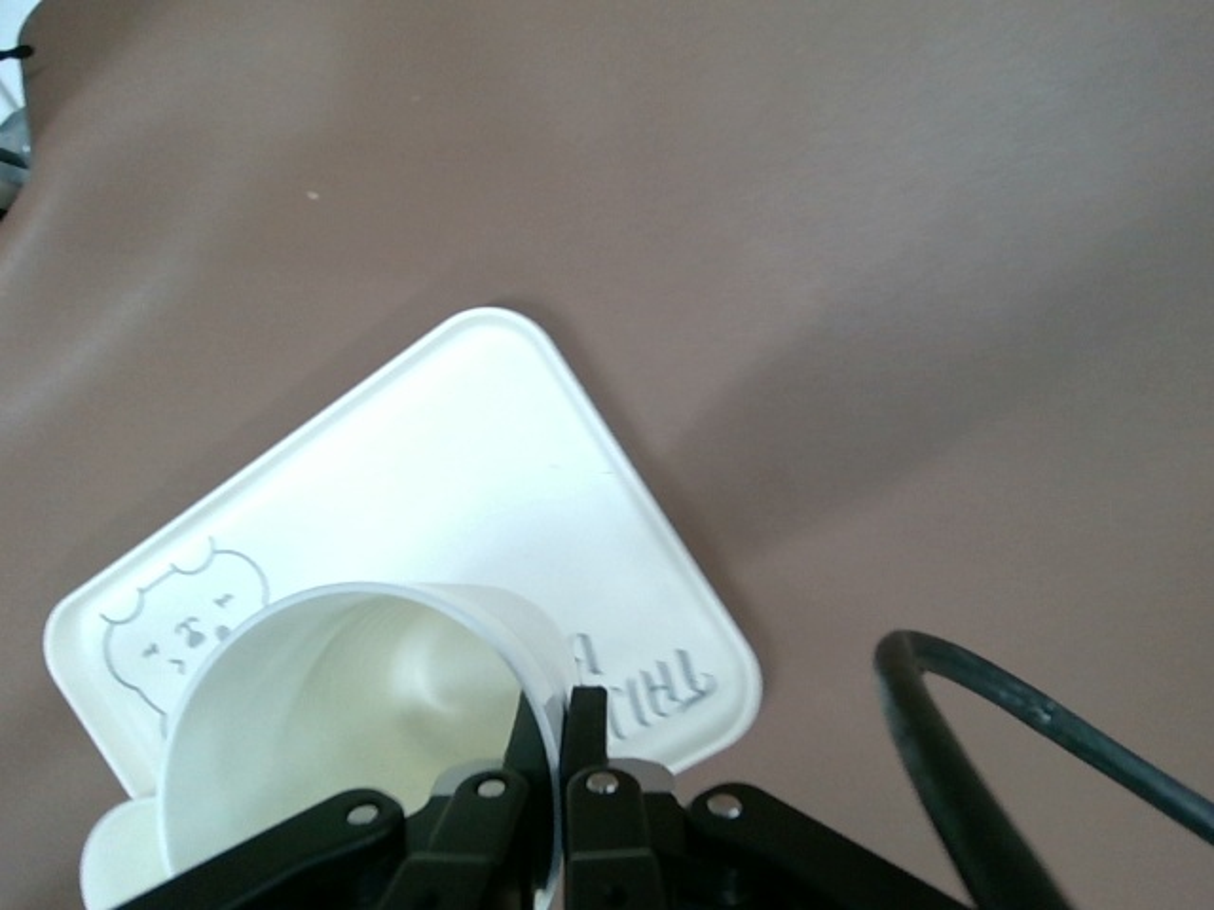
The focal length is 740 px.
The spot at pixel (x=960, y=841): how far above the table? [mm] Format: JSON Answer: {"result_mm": 201}
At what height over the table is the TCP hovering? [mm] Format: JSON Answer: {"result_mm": 167}
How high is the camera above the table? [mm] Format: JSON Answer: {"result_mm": 321}
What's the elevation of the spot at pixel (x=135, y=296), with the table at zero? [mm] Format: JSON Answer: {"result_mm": 0}
